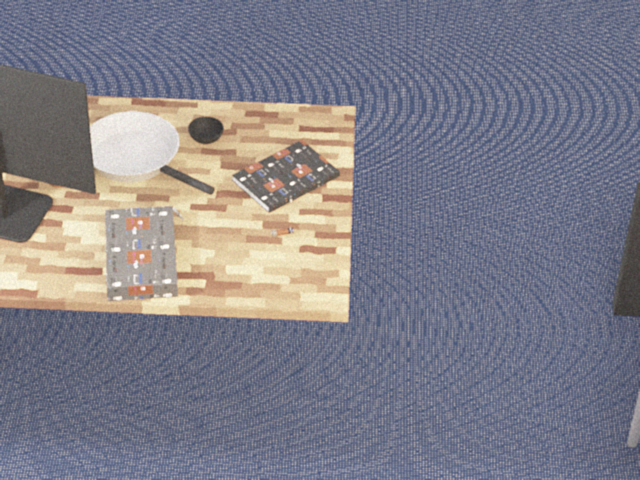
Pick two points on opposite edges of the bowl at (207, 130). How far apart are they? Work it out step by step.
True size: about 8.8 cm
Edges: (188, 130), (223, 130)
Size in the image = 223 - 188 = 35 px
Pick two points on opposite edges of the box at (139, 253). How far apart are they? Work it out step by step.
True size: about 15.7 cm
Edges: (106, 255), (175, 251)
Size in the image = sqrt((175 - 106)^2 + (255 - 251)^2) = 69 px
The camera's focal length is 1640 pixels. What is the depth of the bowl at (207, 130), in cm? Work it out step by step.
Depth = focal length * true size / size in the image = 1640 * 8.8 / 35 = 412.3 cm
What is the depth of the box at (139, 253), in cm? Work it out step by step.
Depth = focal length * true size / size in the image = 1640 * 15.7 / 69 = 373.2 cm
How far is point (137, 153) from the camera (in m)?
4.061
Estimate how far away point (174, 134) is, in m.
4.062
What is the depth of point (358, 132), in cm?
549.3
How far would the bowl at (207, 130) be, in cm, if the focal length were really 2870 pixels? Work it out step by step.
Depth = focal length * true size / size in the image = 2870 * 8.8 / 35 = 721.6 cm
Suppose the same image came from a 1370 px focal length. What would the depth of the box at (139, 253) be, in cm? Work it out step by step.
Depth = focal length * true size / size in the image = 1370 * 15.7 / 69 = 311.7 cm
